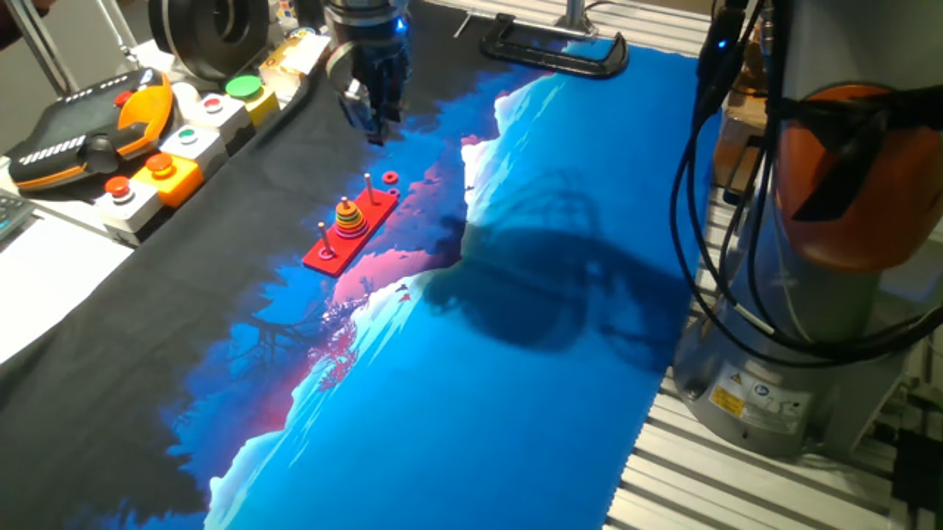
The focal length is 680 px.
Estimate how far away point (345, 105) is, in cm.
74.7
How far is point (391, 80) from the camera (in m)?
0.811
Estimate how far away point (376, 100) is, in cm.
77.8
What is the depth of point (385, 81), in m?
0.768
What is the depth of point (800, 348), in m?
0.661
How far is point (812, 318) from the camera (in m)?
0.655
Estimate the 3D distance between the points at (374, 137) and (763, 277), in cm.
46.2
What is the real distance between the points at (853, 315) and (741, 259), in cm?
11.5
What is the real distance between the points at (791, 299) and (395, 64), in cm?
49.4
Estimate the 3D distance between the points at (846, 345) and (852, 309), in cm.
3.5
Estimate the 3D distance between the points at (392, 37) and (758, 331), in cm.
48.3
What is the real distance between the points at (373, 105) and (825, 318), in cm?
52.8
